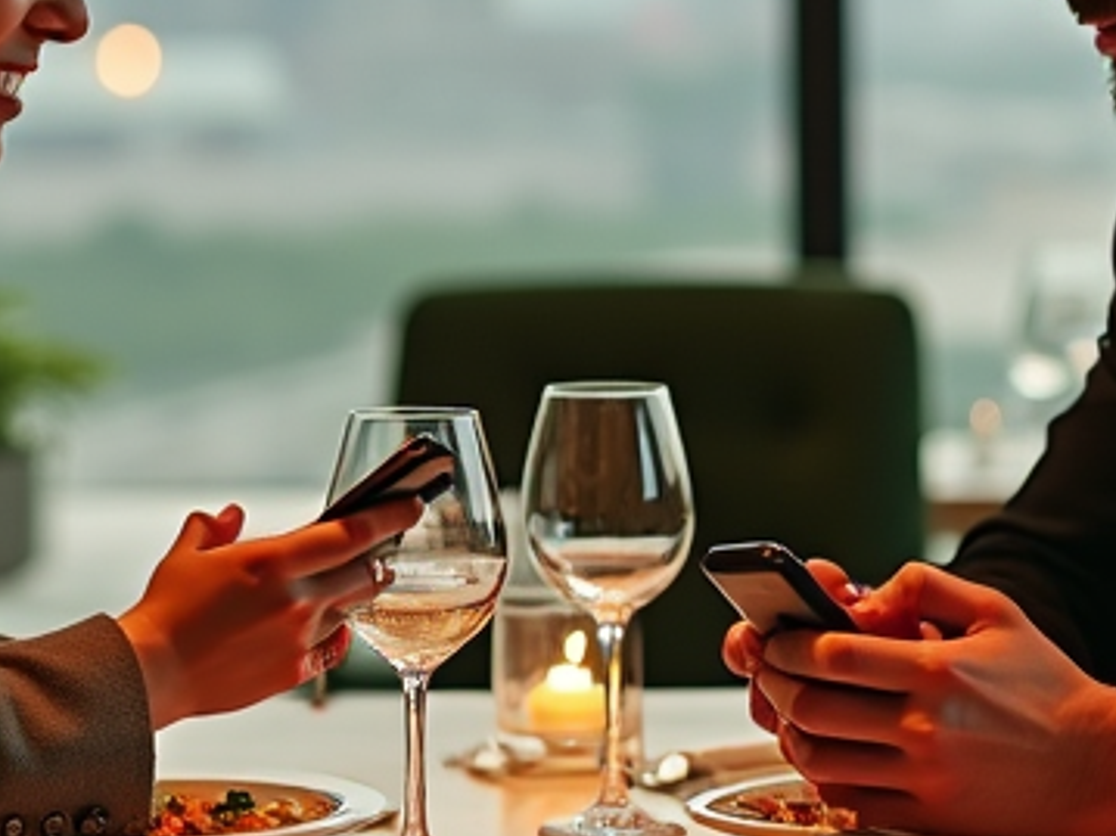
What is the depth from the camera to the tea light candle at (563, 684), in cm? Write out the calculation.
Opposite edges: (569, 632), (568, 746)
Physical size across the line of sight: about 7.2 cm
Apparent size = sqrt((569 - 568)^2 + (746 - 632)^2) = 114 px
Focal length: about 3120 px
Distance = focal length * physical size / apparent size = 3120 * 7.2 / 114 = 197.1 cm
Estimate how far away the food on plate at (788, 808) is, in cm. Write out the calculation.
Opposite edges: (721, 800), (855, 816)
Physical size across the line of sight: about 7.4 cm
Apparent size = sqrt((855 - 721)^2 + (816 - 800)^2) = 135 px
Distance = focal length * physical size / apparent size = 3120 * 7.4 / 135 = 171.0 cm
